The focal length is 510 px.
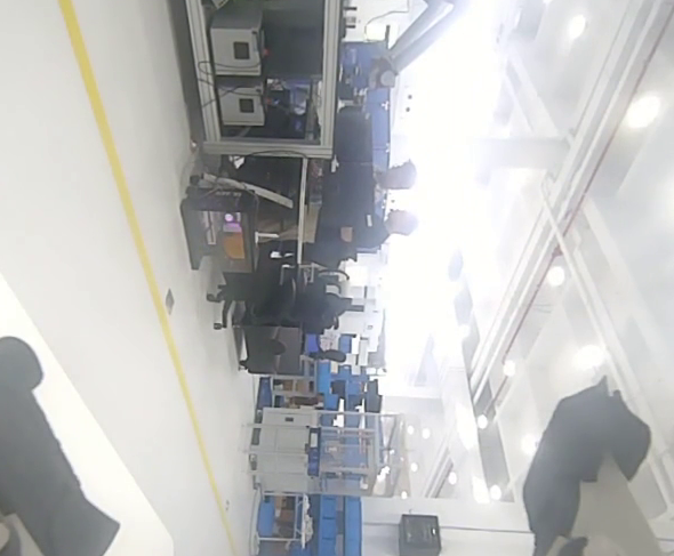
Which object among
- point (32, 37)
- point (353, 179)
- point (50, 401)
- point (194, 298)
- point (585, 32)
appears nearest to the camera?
point (50, 401)

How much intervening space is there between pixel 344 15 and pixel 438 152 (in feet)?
10.046

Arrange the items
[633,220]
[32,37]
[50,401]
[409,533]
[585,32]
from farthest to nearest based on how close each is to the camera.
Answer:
[585,32], [633,220], [409,533], [32,37], [50,401]

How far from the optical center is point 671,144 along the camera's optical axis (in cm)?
522.5

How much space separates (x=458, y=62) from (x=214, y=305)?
13.352ft

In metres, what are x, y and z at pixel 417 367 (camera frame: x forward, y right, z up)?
(6.462, 1.015, -1.218)

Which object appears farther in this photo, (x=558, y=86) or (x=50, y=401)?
(x=558, y=86)

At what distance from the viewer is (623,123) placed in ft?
18.995

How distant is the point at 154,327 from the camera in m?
2.463

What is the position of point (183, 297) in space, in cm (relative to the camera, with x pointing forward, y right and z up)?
(291.0, -89.2, -14.7)

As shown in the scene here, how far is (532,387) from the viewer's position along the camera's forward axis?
599.0 centimetres

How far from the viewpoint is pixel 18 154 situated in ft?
4.941

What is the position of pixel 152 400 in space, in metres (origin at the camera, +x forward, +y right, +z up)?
(2.362, -0.907, -0.617)

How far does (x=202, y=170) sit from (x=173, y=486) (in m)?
1.971

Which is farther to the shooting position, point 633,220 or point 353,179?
point 633,220

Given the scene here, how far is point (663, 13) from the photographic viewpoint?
5.350 metres

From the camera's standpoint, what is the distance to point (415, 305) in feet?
21.361

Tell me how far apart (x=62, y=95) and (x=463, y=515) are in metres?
4.933

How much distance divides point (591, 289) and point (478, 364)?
1.555m

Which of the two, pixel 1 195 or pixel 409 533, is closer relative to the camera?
pixel 1 195

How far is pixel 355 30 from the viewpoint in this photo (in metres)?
4.056

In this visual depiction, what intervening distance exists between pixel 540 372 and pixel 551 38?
371.4cm

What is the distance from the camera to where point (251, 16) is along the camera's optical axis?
10.430ft
